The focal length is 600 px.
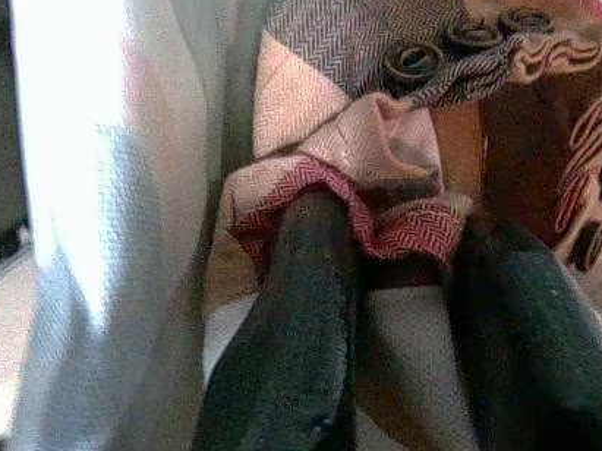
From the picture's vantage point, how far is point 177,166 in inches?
3.41

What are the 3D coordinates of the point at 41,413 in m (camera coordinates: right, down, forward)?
(-0.029, 0.021, 0.072)

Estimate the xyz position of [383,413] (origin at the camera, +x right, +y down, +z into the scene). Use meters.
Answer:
(0.011, 0.025, 0.080)

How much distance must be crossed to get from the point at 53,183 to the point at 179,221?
0.02m

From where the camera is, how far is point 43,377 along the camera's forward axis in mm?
73

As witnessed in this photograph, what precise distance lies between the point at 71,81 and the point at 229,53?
0.04m

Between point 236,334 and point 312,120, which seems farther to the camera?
point 312,120

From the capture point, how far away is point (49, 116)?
0.07 meters

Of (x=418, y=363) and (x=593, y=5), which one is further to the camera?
(x=593, y=5)

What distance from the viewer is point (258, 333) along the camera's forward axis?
0.07 m

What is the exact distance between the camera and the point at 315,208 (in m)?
0.09

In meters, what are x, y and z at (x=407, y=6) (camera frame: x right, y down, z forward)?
(0.018, -0.037, 0.097)

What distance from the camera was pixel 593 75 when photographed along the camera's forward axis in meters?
0.09

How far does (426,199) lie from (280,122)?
29mm

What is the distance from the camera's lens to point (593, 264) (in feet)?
0.35

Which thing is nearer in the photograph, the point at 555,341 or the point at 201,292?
the point at 555,341

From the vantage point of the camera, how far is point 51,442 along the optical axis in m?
0.07

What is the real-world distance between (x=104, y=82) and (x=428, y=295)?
5.1 centimetres

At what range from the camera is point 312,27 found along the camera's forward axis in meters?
0.10

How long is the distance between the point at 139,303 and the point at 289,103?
0.140 ft
